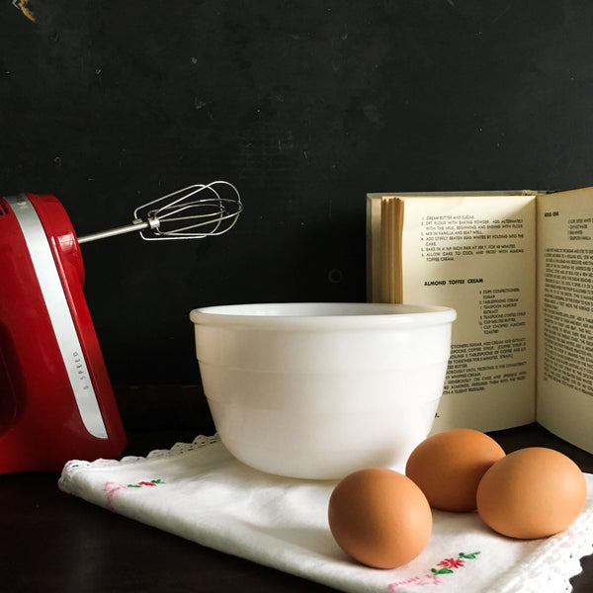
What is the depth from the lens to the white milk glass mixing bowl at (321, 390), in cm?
60.2
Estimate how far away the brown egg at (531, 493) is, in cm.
50.0
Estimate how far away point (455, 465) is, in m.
0.558
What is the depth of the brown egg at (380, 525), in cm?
45.8
